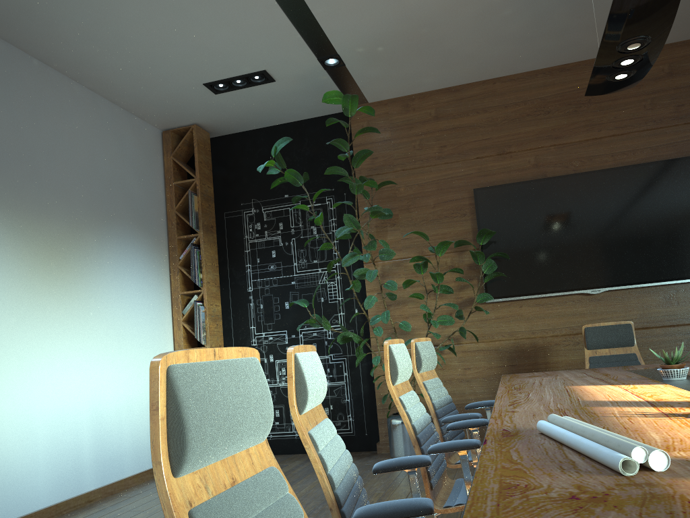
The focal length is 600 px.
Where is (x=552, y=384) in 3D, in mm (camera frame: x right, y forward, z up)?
(1171, 3373, -550)

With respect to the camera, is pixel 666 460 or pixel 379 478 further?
pixel 379 478

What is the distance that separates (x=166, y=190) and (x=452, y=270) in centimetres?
331

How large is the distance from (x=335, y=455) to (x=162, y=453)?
39.6 inches

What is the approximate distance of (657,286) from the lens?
5.57 m

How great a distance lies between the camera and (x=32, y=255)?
470cm

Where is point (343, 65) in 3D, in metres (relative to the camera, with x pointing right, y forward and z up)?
(-0.02, 5.57, 2.06)

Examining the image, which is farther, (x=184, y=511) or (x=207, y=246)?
(x=207, y=246)

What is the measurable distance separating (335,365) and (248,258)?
160 cm

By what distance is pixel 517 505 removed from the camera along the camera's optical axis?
3.47 feet

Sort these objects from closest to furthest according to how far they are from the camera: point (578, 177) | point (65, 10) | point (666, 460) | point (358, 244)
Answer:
point (666, 460) < point (65, 10) < point (578, 177) < point (358, 244)

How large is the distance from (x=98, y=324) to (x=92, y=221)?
3.09 feet

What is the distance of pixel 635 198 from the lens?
221 inches

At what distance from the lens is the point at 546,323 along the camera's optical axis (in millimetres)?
5816

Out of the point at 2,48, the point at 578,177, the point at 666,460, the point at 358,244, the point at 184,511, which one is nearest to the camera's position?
the point at 184,511

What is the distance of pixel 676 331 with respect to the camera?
217 inches

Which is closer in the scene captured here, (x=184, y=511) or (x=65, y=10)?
(x=184, y=511)

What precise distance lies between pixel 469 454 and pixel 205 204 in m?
4.23

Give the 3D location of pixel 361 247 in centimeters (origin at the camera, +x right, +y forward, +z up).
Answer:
(18, 648, 42)

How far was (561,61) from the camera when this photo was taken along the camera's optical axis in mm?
5876

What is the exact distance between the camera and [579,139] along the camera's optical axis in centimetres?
586

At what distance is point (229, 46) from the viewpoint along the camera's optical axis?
5.05m

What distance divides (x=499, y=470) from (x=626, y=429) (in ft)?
1.94
